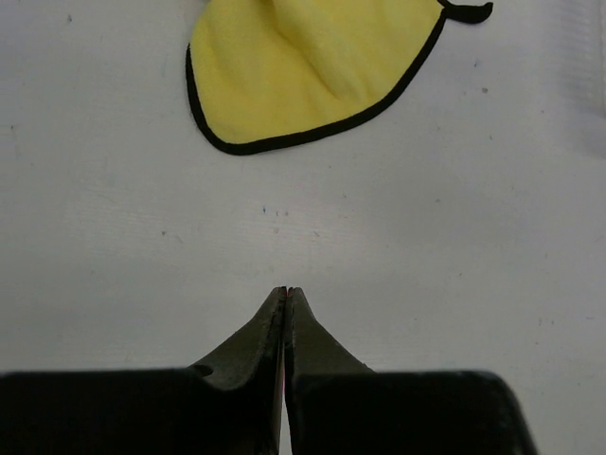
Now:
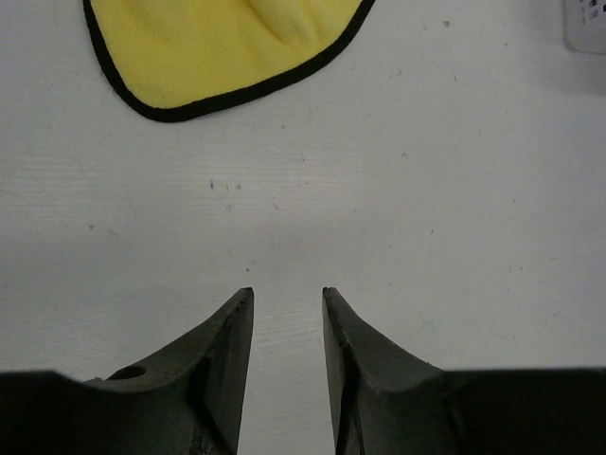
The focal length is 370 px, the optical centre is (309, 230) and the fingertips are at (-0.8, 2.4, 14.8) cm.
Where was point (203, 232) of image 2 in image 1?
[252, 249]
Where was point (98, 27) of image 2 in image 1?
[193, 79]
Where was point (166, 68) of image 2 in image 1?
[240, 112]
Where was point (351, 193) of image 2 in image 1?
[385, 231]
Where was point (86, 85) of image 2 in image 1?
[178, 121]
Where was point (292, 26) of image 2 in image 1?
[345, 85]
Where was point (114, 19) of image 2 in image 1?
[206, 74]
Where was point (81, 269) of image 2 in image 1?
[151, 267]
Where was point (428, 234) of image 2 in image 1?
[456, 277]
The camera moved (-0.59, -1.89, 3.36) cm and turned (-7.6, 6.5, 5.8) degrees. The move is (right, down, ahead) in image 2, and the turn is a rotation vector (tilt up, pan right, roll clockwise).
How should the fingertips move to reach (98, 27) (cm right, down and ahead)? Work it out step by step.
Match in image 1: (193, 79)
Lens distortion: small, but the point shifts too little to triangulate reliably
Depth by eye: about 21.6 cm
Right of the camera: about -12.5 cm
Down from the camera: about -12.0 cm
Offset = (right, down, depth) - fingertips = (-12.5, -12.0, 21.6) - (-0.8, 2.4, 14.8) = (-11.7, -14.4, 6.8) cm
Between the fingers? no
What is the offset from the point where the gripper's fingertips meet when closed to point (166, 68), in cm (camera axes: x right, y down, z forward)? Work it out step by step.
Match in image 1: (240, 112)
Lens distortion: small
Without the rotation = (240, 112) rotated by (7.6, -6.5, -5.8) degrees = (175, 61)
Shift in x = 175 - 166 = 9 px, too small to triangulate
Depth by eye: about 23.2 cm
Right of the camera = (x - centre x) * depth / focal length = (166 - 309) * 23.2 / 370 = -9.0 cm
Down from the camera = (y - centre y) * depth / focal length = (68 - 230) * 23.2 / 370 = -10.2 cm
Offset = (right, down, depth) - fingertips = (-9.0, -10.2, 23.2) - (-0.8, 2.4, 14.8) = (-8.2, -12.6, 8.4) cm
Between the fingers? no
